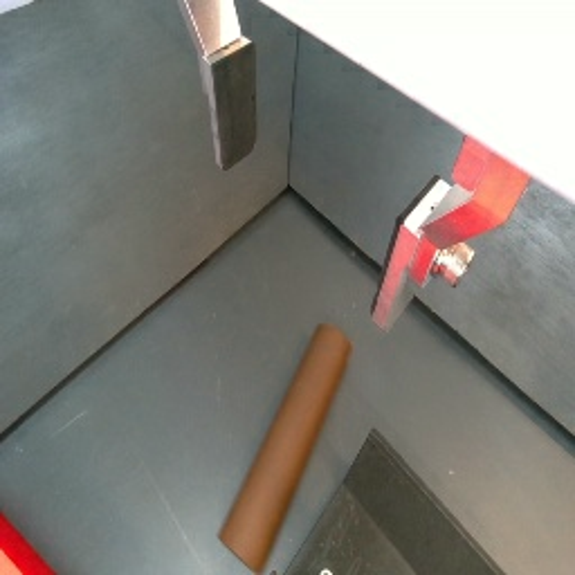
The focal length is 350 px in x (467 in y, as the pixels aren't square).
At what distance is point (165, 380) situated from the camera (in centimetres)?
30.6

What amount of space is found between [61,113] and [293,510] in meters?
0.303

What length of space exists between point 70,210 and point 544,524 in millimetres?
413

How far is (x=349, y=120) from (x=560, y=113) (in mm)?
340

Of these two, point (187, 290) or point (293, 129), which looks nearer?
point (187, 290)

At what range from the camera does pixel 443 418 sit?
11.40 inches

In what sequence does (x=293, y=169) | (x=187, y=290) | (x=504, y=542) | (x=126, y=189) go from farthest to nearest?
1. (x=293, y=169)
2. (x=187, y=290)
3. (x=126, y=189)
4. (x=504, y=542)

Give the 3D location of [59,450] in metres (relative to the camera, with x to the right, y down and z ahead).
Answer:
(-0.177, 0.096, 0.278)

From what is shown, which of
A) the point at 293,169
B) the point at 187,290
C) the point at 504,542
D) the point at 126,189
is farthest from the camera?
the point at 293,169

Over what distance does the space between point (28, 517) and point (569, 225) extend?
44.8cm

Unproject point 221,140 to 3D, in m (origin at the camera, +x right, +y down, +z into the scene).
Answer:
(-0.023, -0.043, 0.136)

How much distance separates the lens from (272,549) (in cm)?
24.6

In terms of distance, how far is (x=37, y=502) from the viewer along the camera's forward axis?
26.1 centimetres

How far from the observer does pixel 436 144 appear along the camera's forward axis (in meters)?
0.330

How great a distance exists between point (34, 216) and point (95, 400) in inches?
4.88

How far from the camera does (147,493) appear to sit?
264mm

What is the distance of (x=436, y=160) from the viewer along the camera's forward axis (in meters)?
0.330

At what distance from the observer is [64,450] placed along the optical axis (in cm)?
27.8

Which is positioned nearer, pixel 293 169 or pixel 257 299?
pixel 257 299

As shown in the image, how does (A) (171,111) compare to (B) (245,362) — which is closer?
(B) (245,362)

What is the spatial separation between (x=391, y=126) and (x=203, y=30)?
10.86 inches

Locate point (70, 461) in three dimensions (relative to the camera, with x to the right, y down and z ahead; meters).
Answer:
(-0.165, 0.101, 0.274)

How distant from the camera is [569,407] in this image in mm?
275
